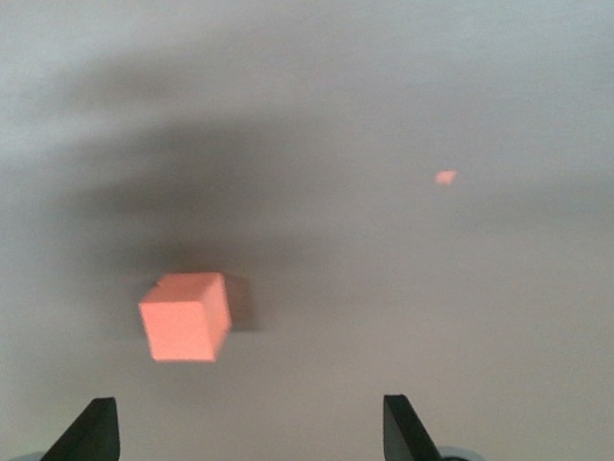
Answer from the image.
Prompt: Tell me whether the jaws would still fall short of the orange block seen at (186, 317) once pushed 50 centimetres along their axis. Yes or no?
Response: no

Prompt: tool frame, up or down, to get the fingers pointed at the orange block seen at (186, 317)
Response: down

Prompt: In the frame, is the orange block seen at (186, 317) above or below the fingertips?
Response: above

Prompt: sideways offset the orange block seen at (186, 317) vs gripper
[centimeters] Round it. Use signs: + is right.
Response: -7

